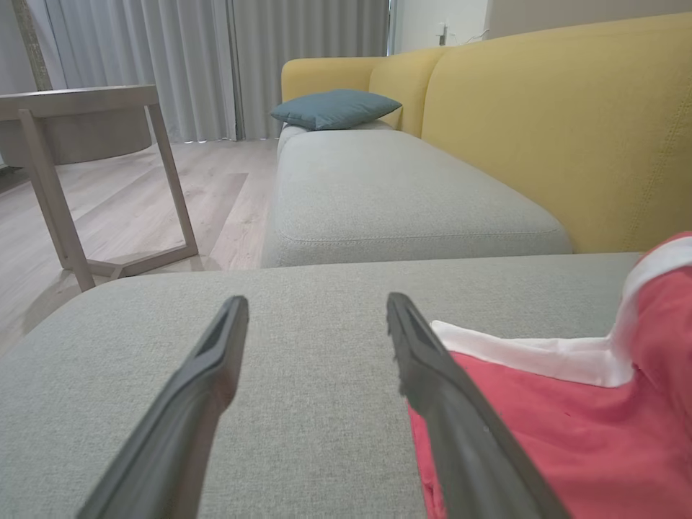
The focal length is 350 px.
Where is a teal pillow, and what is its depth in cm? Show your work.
Location: (339, 109)
Edges: (271, 112), (399, 107)
Size in pixels = √((399 − 271)² + (112 − 107)²) = 128 px
True size ≈ 63.2 cm
Depth = focal length × true size ÷ size in pixels = 350 × 63.2 ÷ 128 = 172.8 cm
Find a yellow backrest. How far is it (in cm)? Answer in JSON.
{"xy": [612, 114], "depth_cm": 57.2}
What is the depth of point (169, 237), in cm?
145.2
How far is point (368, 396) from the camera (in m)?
0.25
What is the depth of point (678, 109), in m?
0.48
